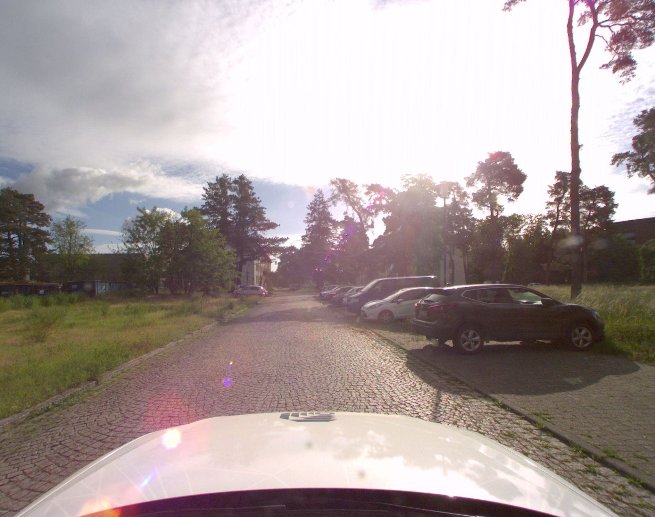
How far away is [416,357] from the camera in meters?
7.59

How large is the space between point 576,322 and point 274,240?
53981 mm

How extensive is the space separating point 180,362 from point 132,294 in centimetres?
3059

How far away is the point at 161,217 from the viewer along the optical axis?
37634 mm

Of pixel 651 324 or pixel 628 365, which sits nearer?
pixel 628 365

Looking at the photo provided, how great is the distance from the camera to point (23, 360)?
618cm

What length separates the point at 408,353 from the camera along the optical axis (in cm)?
806

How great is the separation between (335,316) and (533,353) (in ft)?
33.8

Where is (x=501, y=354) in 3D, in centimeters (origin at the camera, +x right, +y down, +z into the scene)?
(384, 213, 770)

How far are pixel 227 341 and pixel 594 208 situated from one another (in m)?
68.5

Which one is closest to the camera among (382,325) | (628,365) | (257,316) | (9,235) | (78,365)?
(78,365)

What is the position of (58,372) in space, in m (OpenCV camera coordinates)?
(-4.42, 1.84, 5.08)

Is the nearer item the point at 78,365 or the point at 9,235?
the point at 78,365

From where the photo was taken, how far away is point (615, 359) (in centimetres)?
706

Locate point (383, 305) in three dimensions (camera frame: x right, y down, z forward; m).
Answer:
(2.27, 1.98, 14.17)

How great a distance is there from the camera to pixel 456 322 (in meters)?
7.76

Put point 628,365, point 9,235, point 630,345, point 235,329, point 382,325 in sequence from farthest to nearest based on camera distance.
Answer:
point 9,235, point 382,325, point 235,329, point 630,345, point 628,365

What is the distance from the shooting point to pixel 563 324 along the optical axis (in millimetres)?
8006

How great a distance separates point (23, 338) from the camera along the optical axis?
9.14 m

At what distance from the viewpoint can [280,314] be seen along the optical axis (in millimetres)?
17256

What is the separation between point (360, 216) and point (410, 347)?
52.6 meters

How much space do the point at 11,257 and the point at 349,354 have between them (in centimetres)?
6667
